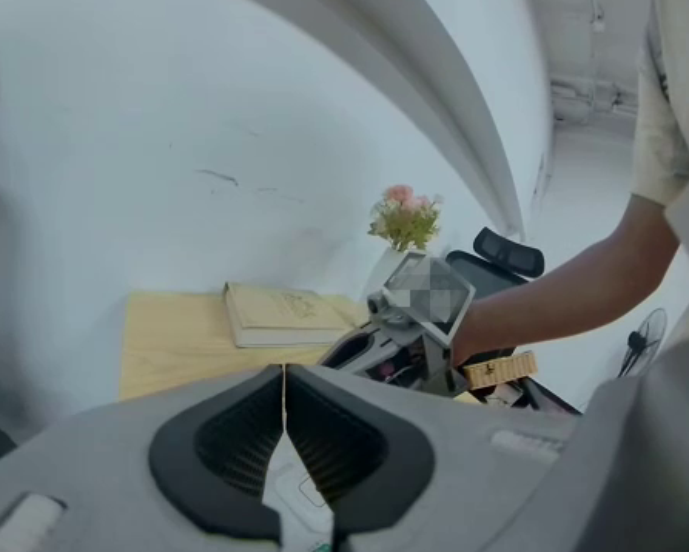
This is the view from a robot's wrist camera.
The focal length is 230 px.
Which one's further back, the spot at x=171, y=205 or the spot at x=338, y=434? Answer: the spot at x=171, y=205
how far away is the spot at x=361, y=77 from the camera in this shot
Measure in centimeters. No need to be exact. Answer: 47 centimetres
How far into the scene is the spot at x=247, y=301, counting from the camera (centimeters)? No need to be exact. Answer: 41 centimetres
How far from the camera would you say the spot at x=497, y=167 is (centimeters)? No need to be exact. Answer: 113 centimetres
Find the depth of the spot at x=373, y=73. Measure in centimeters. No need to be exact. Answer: 48 centimetres
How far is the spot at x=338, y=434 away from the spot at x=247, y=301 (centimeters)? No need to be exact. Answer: 39 centimetres
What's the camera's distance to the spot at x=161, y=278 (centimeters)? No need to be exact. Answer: 36 centimetres
